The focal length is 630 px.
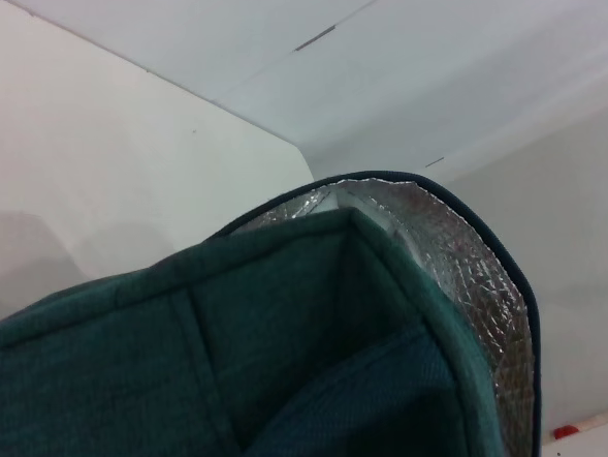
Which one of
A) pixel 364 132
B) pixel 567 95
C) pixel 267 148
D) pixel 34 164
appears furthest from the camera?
pixel 567 95

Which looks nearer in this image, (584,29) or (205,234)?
(205,234)

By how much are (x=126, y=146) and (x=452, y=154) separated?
0.842 meters

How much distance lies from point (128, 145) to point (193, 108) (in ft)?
0.503

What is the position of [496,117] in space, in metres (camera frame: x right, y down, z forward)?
(0.318, -0.184, 1.055)

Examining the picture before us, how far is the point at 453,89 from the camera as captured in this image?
0.852 metres

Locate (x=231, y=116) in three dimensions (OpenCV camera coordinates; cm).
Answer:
(-7.7, -11.9, 67.0)

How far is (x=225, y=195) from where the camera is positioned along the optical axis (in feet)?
1.849

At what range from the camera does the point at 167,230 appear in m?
0.439

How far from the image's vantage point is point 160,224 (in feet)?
1.422

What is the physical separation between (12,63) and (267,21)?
222mm

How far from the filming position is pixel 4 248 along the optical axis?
0.962ft

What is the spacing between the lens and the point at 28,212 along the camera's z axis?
31.9 cm

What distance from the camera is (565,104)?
115.7 centimetres

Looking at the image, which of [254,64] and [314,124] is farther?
[314,124]

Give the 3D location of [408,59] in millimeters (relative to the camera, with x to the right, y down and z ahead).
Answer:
(116, -188, 704)

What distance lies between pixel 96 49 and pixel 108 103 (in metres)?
0.051

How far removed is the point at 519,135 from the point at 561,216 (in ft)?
0.711

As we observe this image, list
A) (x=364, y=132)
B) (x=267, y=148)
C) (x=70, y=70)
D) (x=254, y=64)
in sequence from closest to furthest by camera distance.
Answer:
(x=70, y=70), (x=254, y=64), (x=267, y=148), (x=364, y=132)

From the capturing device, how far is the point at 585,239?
1.332 m

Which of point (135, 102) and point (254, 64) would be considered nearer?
point (135, 102)

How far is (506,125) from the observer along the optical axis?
1.134 metres

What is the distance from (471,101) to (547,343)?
0.657m
